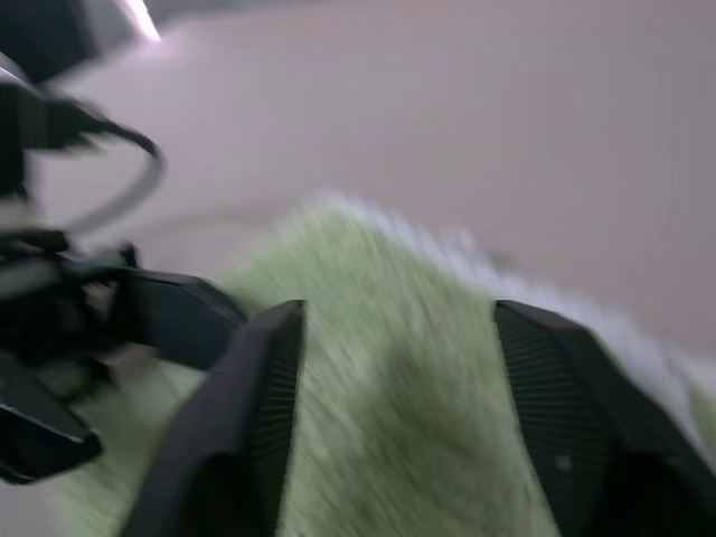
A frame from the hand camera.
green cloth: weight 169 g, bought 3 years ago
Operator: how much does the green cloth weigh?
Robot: 169 g
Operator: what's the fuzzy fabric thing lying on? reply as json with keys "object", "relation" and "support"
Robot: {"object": "towel", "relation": "on", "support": "table"}
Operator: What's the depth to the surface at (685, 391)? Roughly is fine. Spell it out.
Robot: four inches
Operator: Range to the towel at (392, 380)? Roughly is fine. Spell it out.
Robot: four inches
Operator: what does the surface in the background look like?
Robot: plain, smooth and greyish
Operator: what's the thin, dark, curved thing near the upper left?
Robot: a cable
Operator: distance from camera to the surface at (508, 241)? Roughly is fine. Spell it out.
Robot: five inches
